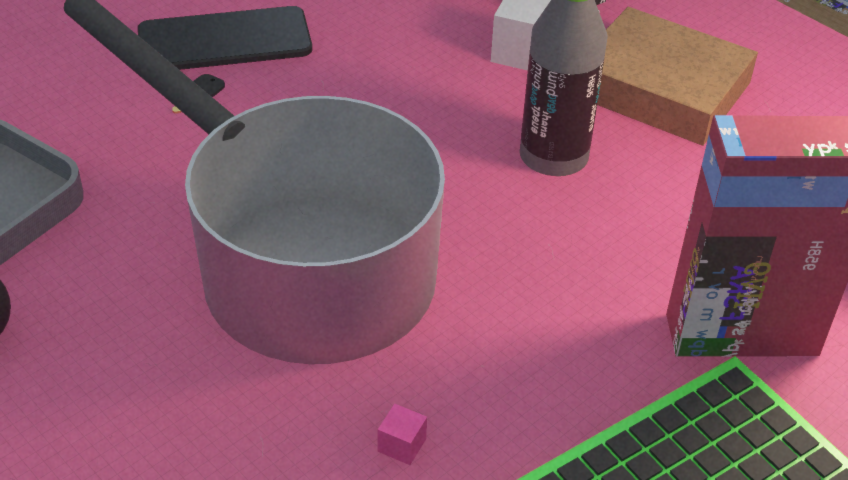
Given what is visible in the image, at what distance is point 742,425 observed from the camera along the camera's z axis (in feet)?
2.55

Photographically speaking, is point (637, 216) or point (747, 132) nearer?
point (747, 132)

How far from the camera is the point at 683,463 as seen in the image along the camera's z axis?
75.1 cm

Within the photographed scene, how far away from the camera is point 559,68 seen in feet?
2.94

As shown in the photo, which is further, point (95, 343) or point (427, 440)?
point (95, 343)

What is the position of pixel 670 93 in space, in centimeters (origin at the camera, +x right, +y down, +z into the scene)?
(19.7, -11.7, 99.0)

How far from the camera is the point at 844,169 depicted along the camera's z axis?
721 mm

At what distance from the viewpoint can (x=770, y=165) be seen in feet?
2.35

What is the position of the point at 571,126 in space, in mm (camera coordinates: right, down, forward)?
(111, -85, 932)

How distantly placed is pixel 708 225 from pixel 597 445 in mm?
151

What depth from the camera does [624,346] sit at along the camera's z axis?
2.757ft

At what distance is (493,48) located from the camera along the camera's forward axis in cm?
106.1

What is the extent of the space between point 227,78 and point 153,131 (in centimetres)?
8.8

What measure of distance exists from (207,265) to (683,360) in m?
0.32

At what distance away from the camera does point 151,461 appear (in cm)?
76.3

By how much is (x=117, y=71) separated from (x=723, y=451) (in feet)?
1.95

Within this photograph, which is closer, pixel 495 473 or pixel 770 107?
pixel 495 473

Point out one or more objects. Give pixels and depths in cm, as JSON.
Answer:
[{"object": "box", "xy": [671, 74], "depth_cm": 100.9}]
